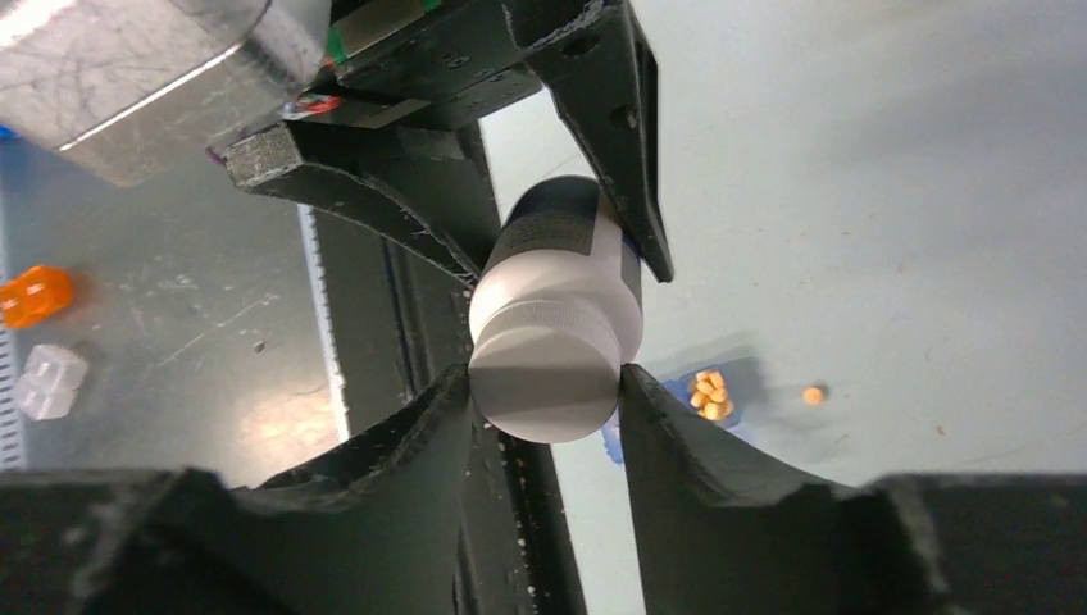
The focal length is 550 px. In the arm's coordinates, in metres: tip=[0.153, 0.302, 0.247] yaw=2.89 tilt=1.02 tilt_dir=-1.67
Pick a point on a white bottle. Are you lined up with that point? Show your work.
White bottle: pixel (556, 297)
Going straight down, the gripper lands at: (546, 373)
Gap right in the picture ≈ 0.004 m
Gap up in the picture ≈ 0.019 m
Picture right, in the arm's axes = (cos(yaw), sin(yaw)) = (cos(2.89), sin(2.89)) = (-0.969, 0.249)
Picture up, in the arm's axes = (-sin(yaw), cos(yaw)) = (-0.249, -0.969)
Move = gap right * picture right + gap up * picture up = 0.004 * (-0.969, 0.249) + 0.019 * (-0.249, -0.969) = (-0.009, -0.017) m
New position = tip + move = (0.153, 0.302) + (-0.009, -0.017) = (0.144, 0.285) m
Length of the move = sqrt((-0.009)^2 + (-0.017)^2) = 0.019 m
Lined up (within 0.02 m)? 0.019 < 0.02, so yes
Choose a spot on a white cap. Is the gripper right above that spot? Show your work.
White cap: pixel (545, 358)
Going straight down, the gripper lands at: (546, 373)
Gap right in the picture ≈ 0.003 m
Gap up in the picture ≈ 0.003 m
Picture right, in the arm's axes = (cos(yaw), sin(yaw)) = (cos(2.89), sin(2.89)) = (-0.969, 0.249)
Picture up, in the arm's axes = (-sin(yaw), cos(yaw)) = (-0.249, -0.969)
Move = gap right * picture right + gap up * picture up = 0.003 * (-0.969, 0.249) + 0.003 * (-0.249, -0.969) = (-0.004, -0.002) m
New position = tip + move = (0.153, 0.302) + (-0.004, -0.002) = (0.149, 0.300) m
Length of the move = sqrt((-0.004)^2 + (-0.002)^2) = 0.004 m
Lined up (within 0.02 m)? 0.004 < 0.02, so yes
